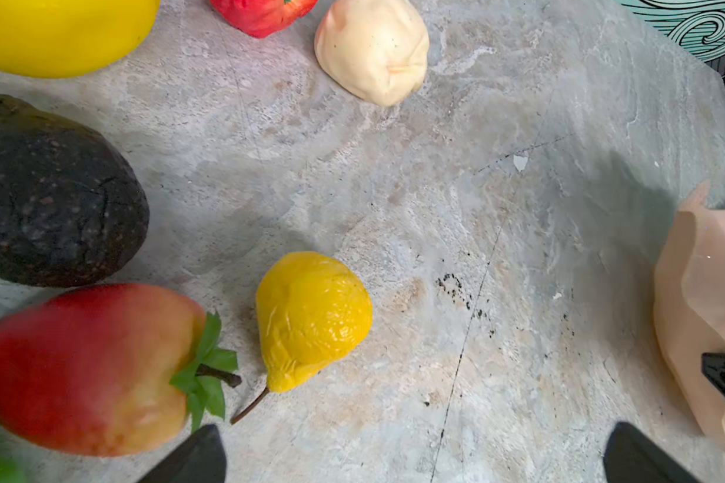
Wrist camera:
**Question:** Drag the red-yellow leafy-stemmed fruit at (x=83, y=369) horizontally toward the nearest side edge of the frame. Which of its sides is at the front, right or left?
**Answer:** left

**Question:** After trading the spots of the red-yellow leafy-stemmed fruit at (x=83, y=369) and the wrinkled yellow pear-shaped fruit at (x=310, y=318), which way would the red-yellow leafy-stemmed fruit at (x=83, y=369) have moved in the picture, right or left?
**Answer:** right

